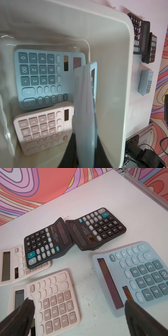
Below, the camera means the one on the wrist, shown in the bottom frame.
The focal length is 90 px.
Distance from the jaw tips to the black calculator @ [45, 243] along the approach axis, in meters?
Approx. 0.209 m
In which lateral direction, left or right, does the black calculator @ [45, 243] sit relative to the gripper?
Left
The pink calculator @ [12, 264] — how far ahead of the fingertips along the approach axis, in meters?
Approx. 0.185 m
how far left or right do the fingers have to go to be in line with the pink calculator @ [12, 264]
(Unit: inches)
Left 8.6 in
